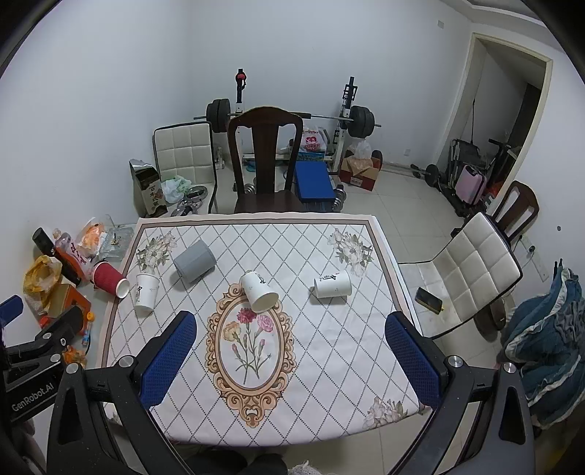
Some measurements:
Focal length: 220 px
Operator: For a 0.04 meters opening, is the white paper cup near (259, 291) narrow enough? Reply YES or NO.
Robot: NO
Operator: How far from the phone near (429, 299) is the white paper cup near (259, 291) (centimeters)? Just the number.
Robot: 85.3
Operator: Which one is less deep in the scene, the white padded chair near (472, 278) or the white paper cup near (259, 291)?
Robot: white paper cup
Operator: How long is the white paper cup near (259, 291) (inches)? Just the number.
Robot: 4.2
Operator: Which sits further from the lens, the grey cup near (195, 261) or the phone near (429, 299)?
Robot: phone
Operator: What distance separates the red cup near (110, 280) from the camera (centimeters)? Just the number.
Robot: 47.6
